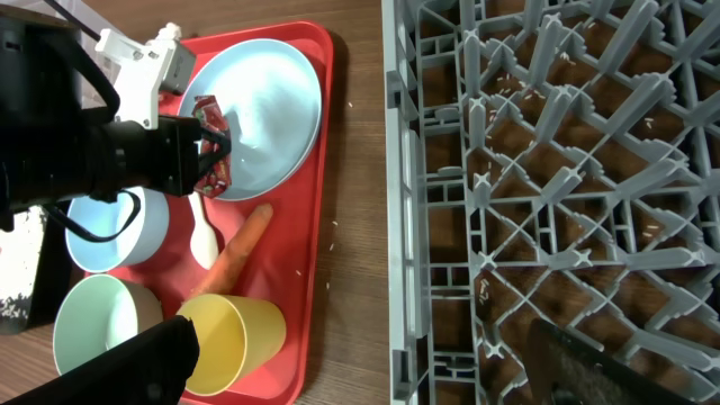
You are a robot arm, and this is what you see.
1. To slide the orange carrot away from the centre of the photo, which side of it should you push on, left or right?
right
2. In standard image coordinates, is the x value of the orange carrot greater than half the image width?
no
